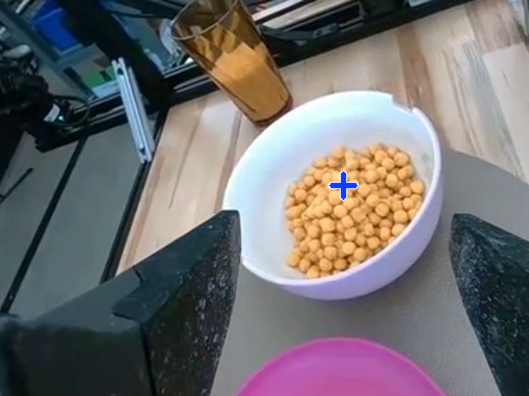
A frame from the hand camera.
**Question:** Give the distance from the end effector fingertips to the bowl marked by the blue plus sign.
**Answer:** 29.2 cm from the fingertips.

